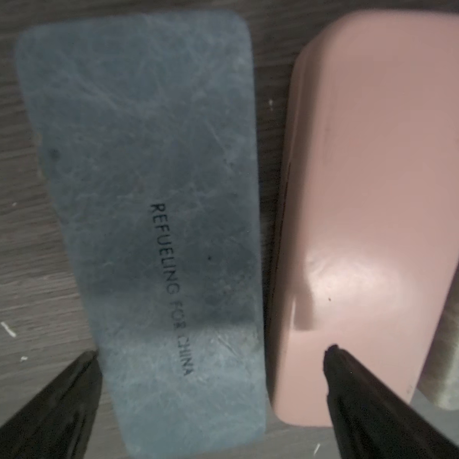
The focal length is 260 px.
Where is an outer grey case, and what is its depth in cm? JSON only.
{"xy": [137, 88], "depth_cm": 7.1}
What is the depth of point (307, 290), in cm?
9.4
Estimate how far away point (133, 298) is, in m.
0.089
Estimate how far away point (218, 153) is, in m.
0.078
